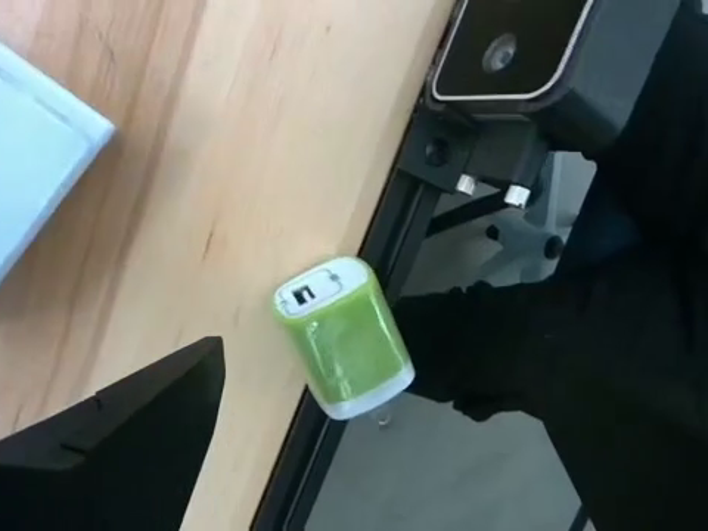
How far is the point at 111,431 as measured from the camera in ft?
0.20

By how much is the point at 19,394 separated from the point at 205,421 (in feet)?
0.20

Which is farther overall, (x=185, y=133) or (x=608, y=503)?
(x=185, y=133)

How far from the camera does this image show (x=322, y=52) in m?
0.13

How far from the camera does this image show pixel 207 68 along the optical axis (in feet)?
0.38

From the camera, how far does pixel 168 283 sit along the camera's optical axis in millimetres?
125

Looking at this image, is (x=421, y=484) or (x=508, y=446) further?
(x=508, y=446)

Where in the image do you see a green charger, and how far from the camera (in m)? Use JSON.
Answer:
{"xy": [342, 335], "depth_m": 0.122}

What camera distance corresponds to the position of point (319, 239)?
13.9cm

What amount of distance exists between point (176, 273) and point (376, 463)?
859mm

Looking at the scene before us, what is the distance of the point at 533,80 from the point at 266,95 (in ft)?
0.21

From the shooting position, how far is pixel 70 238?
0.367ft

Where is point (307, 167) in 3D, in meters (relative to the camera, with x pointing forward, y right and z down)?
(0.132, -0.013, -0.027)

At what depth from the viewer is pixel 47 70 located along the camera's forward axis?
0.334ft

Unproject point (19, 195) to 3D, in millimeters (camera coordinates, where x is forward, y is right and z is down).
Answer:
(92, -67, -14)

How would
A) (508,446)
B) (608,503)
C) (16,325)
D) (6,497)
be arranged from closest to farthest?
(6,497) < (608,503) < (16,325) < (508,446)

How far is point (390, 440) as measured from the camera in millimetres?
894

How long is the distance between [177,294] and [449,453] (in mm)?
943
